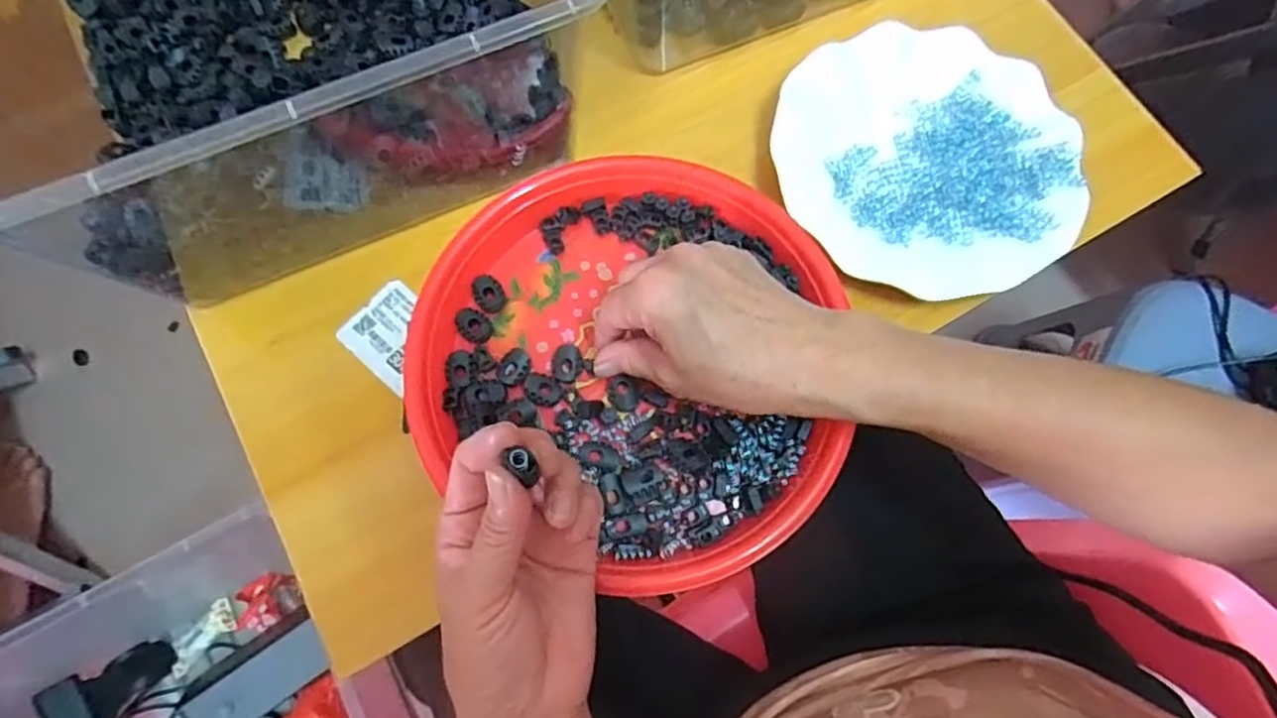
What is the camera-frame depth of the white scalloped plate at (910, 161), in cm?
40.8
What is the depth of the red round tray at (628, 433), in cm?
37.2
